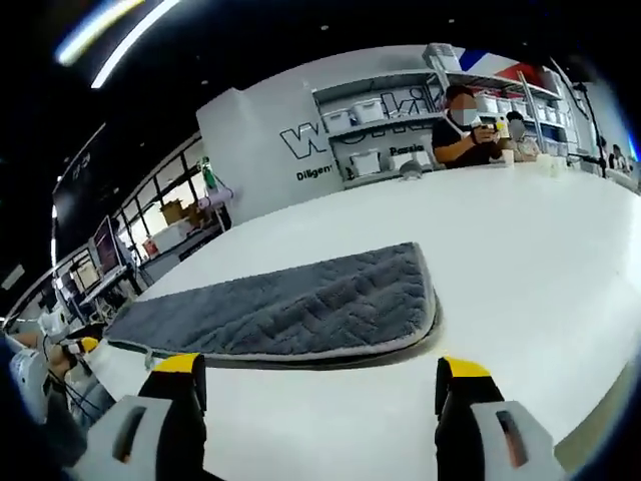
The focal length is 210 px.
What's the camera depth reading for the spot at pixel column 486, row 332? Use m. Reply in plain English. In camera coordinates, the spot at pixel column 486, row 332 has a depth of 0.13 m.
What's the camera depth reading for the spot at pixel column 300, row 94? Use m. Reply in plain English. In camera coordinates, the spot at pixel column 300, row 94 has a depth of 2.17 m.
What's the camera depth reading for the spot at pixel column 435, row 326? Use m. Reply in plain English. In camera coordinates, the spot at pixel column 435, row 326 has a depth of 0.16 m.
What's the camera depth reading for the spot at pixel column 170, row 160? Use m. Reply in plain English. In camera coordinates, the spot at pixel column 170, row 160 has a depth of 3.10 m.
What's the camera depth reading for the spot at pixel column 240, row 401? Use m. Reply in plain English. In camera coordinates, the spot at pixel column 240, row 401 has a depth of 0.14 m.
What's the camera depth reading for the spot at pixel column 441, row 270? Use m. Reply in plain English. In camera coordinates, the spot at pixel column 441, row 270 has a depth of 0.22 m.
